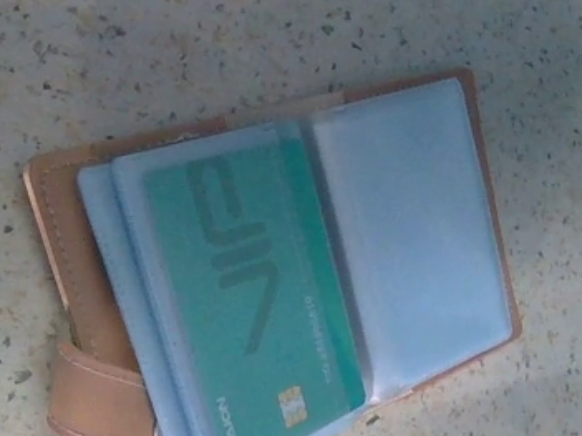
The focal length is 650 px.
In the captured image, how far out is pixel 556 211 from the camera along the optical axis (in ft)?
0.891

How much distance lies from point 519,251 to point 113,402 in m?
0.173

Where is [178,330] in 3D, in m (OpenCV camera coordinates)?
(-0.030, 0.030, 0.167)

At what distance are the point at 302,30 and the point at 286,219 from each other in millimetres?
63

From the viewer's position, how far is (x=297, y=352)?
18.8 cm

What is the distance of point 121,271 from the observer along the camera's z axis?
0.162 metres

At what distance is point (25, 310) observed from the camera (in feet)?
0.530

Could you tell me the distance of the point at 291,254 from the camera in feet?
0.623

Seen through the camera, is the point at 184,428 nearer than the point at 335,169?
Yes

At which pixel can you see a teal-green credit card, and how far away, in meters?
[249,300], 0.180 meters

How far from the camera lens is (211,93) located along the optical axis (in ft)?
0.631

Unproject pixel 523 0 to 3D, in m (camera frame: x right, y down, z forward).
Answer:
(0.092, -0.086, 0.266)

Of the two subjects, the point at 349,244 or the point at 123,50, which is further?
the point at 349,244

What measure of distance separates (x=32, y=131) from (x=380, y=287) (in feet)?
0.371

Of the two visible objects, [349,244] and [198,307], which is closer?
[198,307]

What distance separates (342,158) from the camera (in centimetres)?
20.3

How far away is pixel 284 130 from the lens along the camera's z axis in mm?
195

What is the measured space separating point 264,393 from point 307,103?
9.2 cm
